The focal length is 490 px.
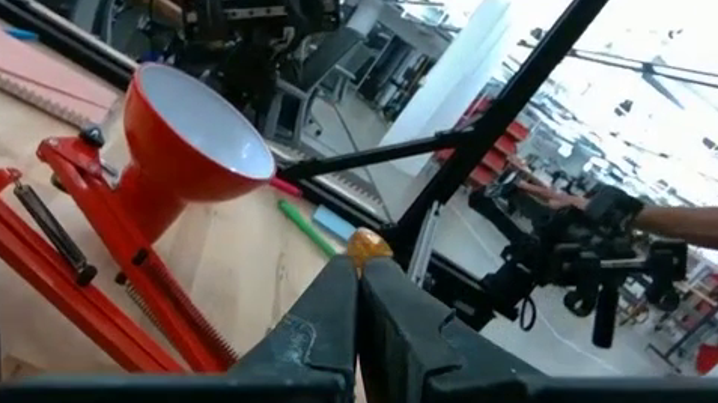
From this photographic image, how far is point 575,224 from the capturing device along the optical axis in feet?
2.703

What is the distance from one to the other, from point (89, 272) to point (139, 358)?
57 mm

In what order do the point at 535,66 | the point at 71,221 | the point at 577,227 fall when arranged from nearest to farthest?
1. the point at 71,221
2. the point at 535,66
3. the point at 577,227

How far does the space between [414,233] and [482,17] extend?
3.479m

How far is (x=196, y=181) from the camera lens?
12.30 inches

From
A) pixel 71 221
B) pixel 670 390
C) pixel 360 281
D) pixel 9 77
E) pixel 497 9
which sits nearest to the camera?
pixel 670 390

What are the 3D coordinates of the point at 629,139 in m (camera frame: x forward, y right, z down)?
(4.028, 2.127, -0.496)

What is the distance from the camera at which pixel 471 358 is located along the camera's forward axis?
0.063 meters

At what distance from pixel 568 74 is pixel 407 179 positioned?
1518 millimetres

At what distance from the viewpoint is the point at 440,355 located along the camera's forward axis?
2.51 inches

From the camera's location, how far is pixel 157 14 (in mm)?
1897

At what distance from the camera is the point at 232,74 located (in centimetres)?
69.1

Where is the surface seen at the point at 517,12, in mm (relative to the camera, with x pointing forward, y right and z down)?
(3872, 1217, -1469)

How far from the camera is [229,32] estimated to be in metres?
0.555

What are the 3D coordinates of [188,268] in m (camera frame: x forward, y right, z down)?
(0.417, -0.150, 0.059)

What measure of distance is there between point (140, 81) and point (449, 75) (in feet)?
12.644

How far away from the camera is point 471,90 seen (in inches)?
156.04

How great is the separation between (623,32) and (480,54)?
1011 millimetres

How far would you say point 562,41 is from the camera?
703 mm

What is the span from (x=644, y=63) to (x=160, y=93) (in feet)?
13.701

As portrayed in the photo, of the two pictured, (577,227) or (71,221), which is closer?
(71,221)

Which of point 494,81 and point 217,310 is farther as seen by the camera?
point 494,81

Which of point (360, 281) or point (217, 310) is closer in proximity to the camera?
point (360, 281)
